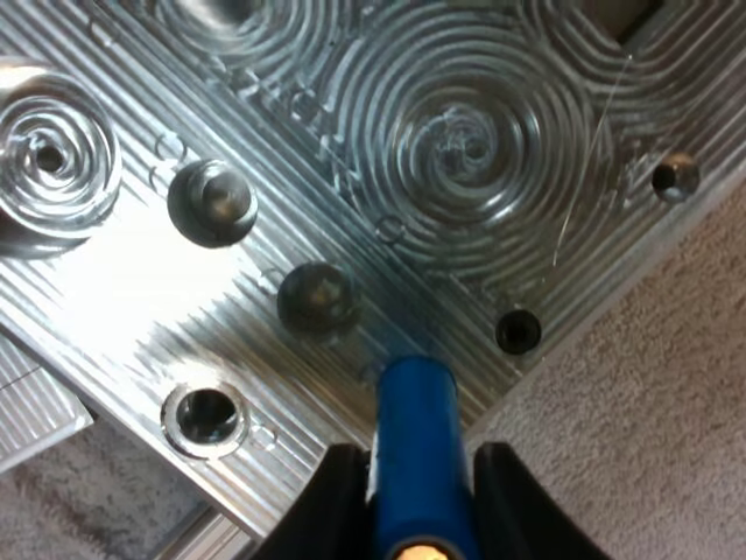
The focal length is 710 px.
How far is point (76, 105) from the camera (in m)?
0.145
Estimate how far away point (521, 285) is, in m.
0.159
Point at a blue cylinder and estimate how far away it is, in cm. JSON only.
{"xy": [423, 496], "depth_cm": 9.9}
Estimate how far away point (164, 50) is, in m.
0.143
